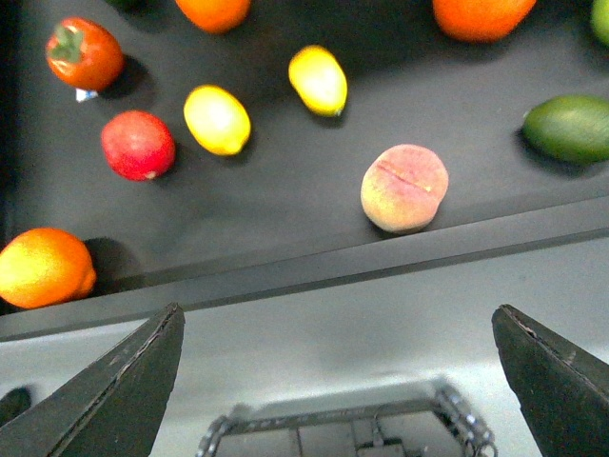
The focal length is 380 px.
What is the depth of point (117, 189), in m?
0.493
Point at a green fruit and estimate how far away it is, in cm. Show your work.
Pixel: (571, 129)
Opposite edges: (564, 95), (564, 162)
Size in pixels = 162 - 95 = 67 px
True size: about 6.1 cm
Distance from the camera = focal length * true size / size in pixels = 380 * 6.1 / 67 = 34.6 cm
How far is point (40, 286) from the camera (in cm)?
40.9
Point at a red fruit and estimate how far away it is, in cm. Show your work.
Pixel: (138, 145)
Opposite edges: (124, 113), (152, 179)
Size in pixels = sqrt((152 - 124)^2 + (179 - 113)^2) = 72 px
True size: about 7.8 cm
Distance from the camera = focal length * true size / size in pixels = 380 * 7.8 / 72 = 41.2 cm
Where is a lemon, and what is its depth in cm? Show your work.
Pixel: (319, 81)
Opposite edges: (299, 50), (340, 113)
Size in pixels = sqrt((340 - 299)^2 + (113 - 50)^2) = 75 px
True size: about 8.5 cm
Distance from the camera = focal length * true size / size in pixels = 380 * 8.5 / 75 = 43.1 cm
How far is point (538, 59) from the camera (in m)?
0.383
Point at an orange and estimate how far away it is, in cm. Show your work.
Pixel: (43, 267)
Opposite edges: (48, 228), (48, 305)
Size in pixels = 305 - 228 = 77 px
True size: about 9.0 cm
Distance from the camera = focal length * true size / size in pixels = 380 * 9.0 / 77 = 44.4 cm
